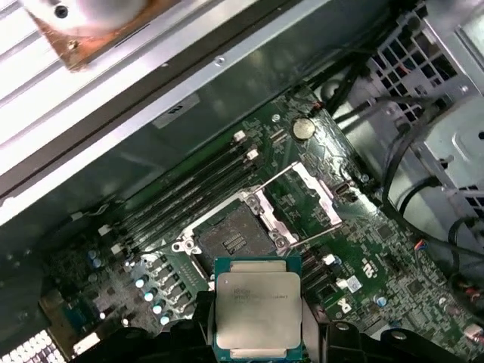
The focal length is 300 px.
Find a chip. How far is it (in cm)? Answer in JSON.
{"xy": [237, 236], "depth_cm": 27.6}
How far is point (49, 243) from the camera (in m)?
0.245
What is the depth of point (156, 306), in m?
0.270
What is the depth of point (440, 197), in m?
0.294
